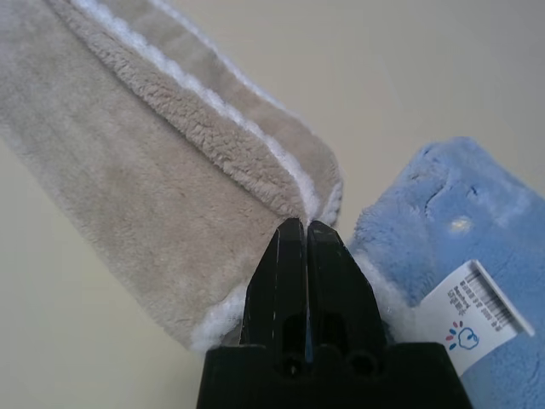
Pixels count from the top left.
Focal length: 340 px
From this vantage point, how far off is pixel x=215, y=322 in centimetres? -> 12.9
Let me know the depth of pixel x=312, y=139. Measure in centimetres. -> 18.7
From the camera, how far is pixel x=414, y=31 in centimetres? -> 30.6
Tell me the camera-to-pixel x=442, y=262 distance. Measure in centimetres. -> 12.0
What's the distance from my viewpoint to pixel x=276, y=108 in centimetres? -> 19.3
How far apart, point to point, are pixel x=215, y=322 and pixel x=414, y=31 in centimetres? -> 31.3
